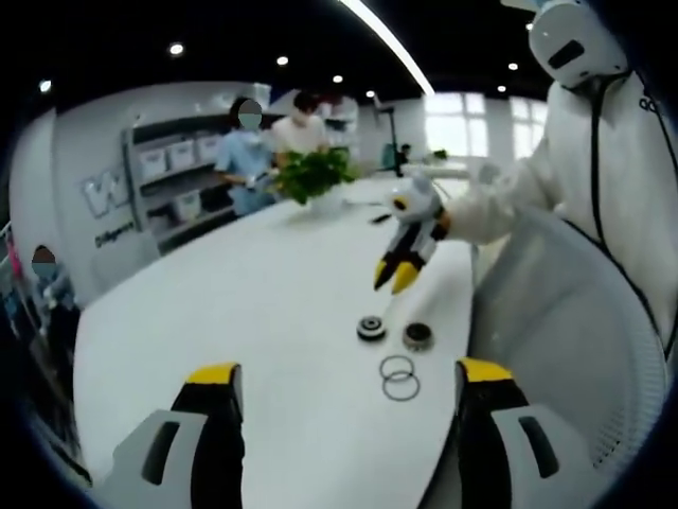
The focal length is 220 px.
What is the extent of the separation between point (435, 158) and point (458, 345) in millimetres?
4204

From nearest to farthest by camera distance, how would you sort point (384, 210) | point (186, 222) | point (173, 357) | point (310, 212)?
1. point (173, 357)
2. point (384, 210)
3. point (310, 212)
4. point (186, 222)

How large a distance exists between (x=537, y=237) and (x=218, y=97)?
2.794 m

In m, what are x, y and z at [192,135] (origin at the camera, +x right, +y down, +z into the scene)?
(-1.837, -1.494, 1.938)

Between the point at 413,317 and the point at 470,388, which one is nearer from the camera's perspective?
the point at 470,388

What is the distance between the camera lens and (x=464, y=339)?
10.87 inches

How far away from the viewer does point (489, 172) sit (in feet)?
2.847

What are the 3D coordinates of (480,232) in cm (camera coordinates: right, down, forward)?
(24.3, -4.9, 35.3)

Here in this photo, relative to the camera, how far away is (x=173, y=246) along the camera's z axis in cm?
200.3

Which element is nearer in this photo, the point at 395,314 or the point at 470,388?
the point at 470,388

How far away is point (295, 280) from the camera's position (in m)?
0.494

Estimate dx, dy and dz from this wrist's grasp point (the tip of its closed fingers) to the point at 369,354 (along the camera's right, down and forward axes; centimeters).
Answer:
(2.9, 6.9, 17.0)

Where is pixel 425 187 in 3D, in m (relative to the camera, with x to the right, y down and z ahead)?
(0.121, -0.110, 0.314)

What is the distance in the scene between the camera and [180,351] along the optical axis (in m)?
0.302

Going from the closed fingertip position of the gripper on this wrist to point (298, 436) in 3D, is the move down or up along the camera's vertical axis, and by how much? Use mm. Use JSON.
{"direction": "down", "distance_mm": 131}

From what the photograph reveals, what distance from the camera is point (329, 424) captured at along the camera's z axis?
197 millimetres

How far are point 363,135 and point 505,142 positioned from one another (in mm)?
3193

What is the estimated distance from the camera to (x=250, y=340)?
329mm

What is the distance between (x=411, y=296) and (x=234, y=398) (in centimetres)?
35.6

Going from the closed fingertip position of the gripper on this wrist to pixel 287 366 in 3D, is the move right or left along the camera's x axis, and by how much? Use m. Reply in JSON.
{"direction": "left", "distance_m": 0.083}

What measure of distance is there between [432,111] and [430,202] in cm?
513.0

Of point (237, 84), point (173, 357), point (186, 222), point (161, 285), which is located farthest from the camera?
point (237, 84)

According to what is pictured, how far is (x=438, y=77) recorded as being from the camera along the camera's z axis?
3.283 metres

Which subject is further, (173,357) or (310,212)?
(310,212)

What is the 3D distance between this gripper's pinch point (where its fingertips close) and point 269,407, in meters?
0.184

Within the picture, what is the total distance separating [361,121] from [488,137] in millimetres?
2876

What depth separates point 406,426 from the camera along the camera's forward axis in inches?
7.20
